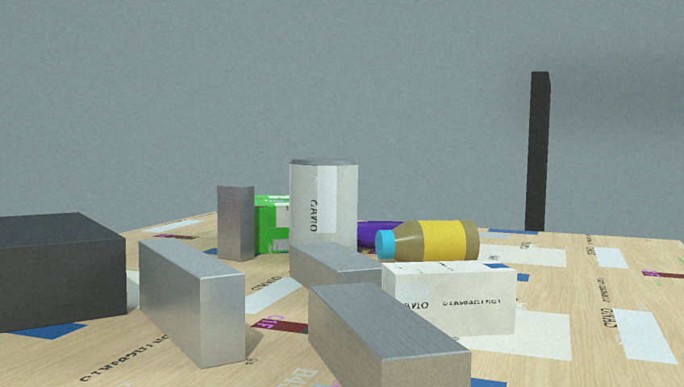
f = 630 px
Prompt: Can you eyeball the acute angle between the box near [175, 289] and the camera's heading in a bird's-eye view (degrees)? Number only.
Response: 32

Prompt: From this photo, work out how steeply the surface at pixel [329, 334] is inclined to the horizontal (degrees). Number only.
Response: 90

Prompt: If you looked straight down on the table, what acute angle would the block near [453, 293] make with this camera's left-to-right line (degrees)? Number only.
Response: 11

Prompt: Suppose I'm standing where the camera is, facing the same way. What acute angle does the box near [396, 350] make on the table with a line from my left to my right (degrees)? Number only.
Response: 73

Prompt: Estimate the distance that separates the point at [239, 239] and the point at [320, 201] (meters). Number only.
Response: 0.098

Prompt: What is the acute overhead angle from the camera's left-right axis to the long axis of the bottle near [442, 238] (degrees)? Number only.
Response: 12

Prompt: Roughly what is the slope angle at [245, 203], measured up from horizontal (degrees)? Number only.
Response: 90

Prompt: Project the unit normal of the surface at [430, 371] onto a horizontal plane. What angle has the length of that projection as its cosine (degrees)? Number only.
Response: 0

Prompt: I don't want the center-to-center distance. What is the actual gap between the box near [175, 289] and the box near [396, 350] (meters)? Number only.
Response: 0.046

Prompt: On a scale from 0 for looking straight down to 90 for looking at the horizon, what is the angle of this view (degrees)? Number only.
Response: 84

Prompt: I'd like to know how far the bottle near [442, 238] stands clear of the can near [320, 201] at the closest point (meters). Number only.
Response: 0.023

